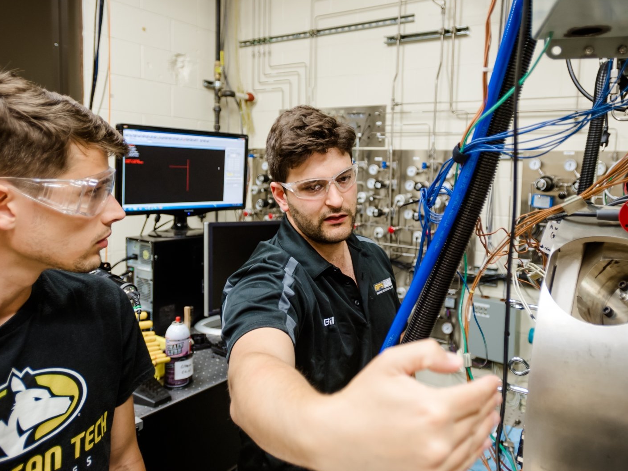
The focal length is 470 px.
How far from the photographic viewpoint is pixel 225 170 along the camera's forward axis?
2339 mm

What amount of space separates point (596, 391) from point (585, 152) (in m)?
1.07

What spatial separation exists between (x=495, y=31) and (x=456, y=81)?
0.31 meters

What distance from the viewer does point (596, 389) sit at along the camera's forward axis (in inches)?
20.0

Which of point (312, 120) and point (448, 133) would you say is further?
point (448, 133)

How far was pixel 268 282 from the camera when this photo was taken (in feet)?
3.42

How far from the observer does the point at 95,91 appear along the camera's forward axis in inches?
112

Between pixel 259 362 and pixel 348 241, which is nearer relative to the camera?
pixel 259 362

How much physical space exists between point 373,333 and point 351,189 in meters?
0.40

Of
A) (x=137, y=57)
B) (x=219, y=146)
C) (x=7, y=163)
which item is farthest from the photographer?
(x=137, y=57)

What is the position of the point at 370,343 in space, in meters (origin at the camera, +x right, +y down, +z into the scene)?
(0.16, 0.29, 1.24)

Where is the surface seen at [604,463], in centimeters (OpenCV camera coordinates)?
(34, 27, 51)

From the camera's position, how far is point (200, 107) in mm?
3372

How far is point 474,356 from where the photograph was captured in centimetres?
244

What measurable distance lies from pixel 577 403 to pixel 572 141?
79.3 inches

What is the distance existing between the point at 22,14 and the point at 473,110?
2.35 metres

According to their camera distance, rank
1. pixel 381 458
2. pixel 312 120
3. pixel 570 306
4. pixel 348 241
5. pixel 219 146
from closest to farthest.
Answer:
1. pixel 381 458
2. pixel 570 306
3. pixel 312 120
4. pixel 348 241
5. pixel 219 146

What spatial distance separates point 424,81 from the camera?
2.60 metres

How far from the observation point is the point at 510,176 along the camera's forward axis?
236cm

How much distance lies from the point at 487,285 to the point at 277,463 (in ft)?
5.56

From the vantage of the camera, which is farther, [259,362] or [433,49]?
[433,49]

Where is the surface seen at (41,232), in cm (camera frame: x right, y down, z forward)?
(-51, -1, 95)

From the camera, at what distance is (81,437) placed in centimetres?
104
